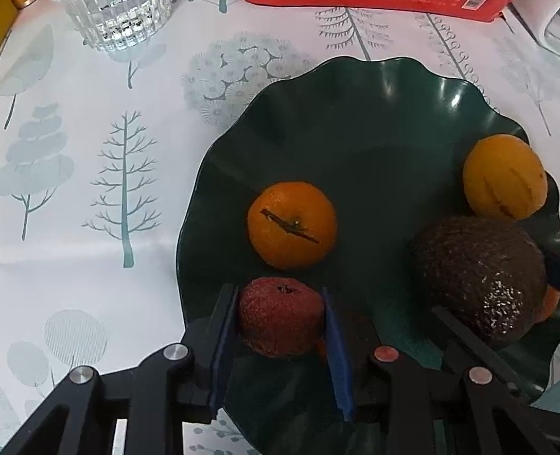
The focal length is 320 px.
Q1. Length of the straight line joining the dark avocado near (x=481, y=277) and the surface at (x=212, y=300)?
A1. 11.3 centimetres

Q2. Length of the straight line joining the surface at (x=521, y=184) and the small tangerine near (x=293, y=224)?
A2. 12.0 centimetres

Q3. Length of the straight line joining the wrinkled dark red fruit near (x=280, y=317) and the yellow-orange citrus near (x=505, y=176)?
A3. 13.0 centimetres

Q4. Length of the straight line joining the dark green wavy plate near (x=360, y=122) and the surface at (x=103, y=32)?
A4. 19.2 centimetres

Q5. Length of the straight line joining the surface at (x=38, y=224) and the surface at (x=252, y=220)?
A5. 13.9 centimetres

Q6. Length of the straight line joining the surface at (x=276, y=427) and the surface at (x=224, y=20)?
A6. 25.9 centimetres

